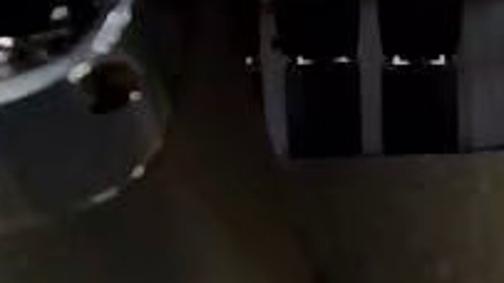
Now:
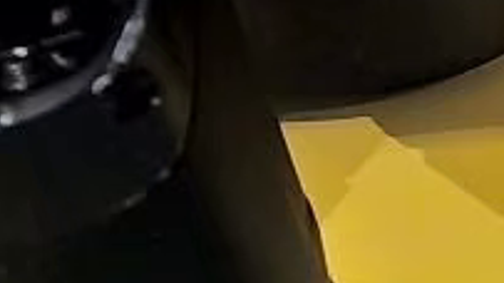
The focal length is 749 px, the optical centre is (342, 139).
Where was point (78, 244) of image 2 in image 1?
on the gripper
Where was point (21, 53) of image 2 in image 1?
on the gripper
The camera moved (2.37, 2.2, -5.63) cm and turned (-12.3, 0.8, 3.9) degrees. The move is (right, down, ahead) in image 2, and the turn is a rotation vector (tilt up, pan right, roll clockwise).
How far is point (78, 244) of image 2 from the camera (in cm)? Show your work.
In image 1: it moves with the camera, so can't triangulate
Depth by eye ≈ 5.4 cm
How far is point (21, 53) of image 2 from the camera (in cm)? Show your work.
In image 1: it moves with the camera, so can't triangulate
Depth by eye ≈ 5.2 cm
